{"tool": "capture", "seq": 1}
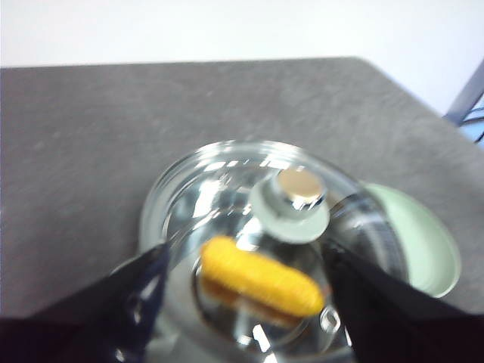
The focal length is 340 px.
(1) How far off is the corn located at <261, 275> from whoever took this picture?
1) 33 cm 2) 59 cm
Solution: 1
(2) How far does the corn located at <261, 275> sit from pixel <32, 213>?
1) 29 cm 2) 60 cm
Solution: 1
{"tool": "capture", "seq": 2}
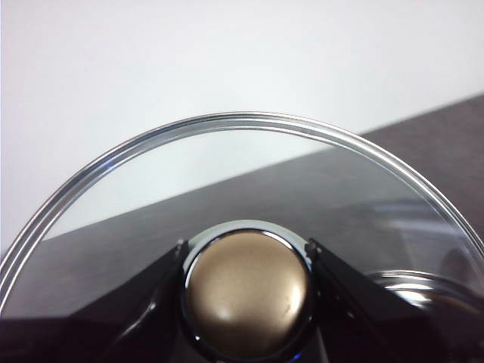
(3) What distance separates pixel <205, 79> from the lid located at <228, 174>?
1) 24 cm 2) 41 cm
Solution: 1
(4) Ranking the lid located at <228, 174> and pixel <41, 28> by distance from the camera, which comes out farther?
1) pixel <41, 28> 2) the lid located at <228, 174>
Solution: 2
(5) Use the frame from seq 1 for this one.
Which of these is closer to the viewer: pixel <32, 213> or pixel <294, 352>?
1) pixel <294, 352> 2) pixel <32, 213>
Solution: 1
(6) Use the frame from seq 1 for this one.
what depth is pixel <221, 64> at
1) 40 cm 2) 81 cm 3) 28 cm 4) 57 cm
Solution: 2
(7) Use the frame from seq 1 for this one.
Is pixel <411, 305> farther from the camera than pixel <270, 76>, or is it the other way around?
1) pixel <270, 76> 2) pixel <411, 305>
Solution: 1
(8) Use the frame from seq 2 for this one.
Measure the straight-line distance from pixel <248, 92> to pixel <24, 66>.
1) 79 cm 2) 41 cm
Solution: 2
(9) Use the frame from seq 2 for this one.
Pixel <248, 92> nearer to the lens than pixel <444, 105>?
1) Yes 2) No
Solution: 1
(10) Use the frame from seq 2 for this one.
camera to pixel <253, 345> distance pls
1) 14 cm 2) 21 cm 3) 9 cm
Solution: 3
